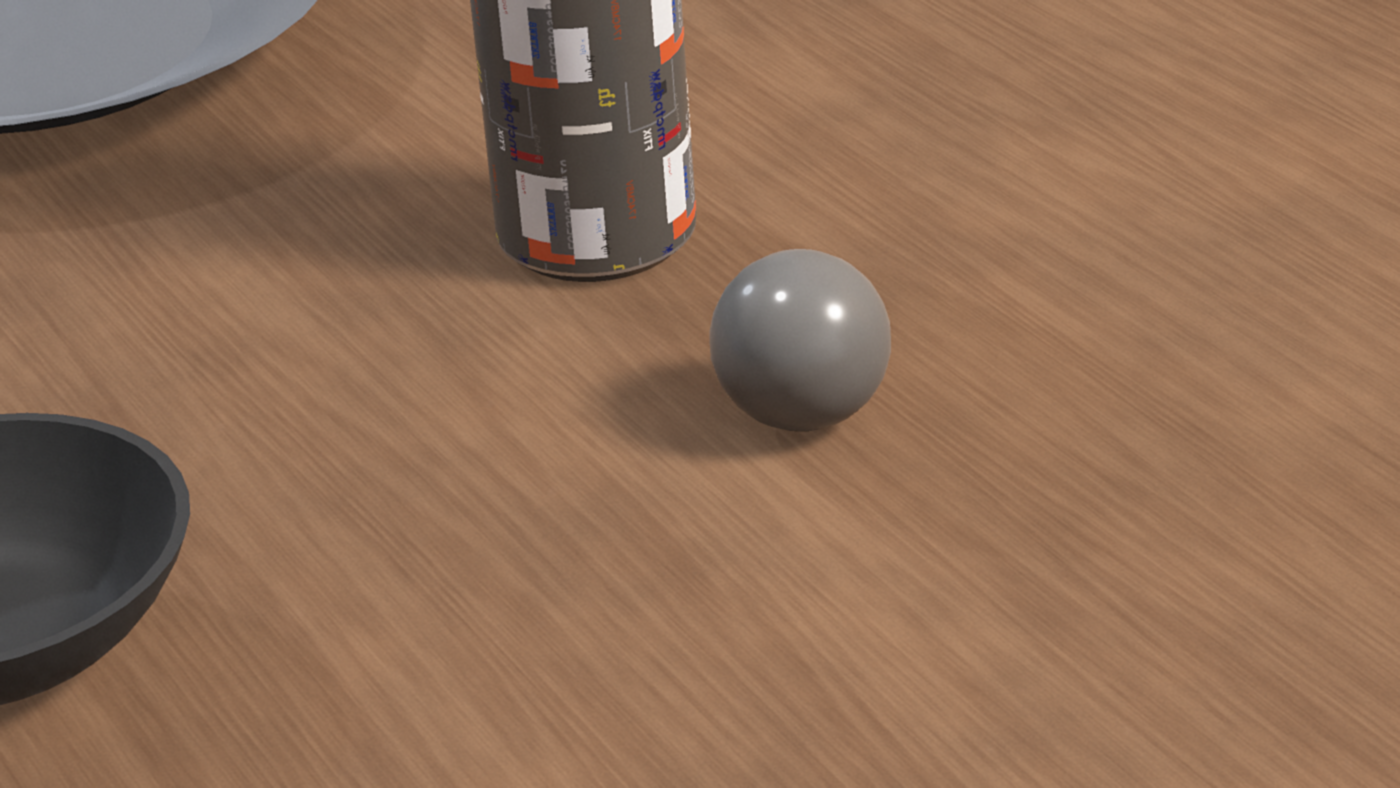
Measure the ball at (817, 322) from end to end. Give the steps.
True size ≈ 4.2 cm
Opposite edges: (736, 404), (864, 276)
Size in pixels = √((864 − 736)² + (404 − 276)²) = 181 px
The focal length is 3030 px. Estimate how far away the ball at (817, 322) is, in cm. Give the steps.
Depth = focal length × true size / size in pixels = 3030 × 4.2 / 181 = 70.3 cm
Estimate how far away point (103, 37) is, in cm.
91.4
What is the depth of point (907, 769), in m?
0.612
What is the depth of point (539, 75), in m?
0.747
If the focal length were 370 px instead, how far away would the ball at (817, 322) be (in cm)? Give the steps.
Depth = focal length × true size / size in pixels = 370 × 4.2 / 181 = 8.6 cm
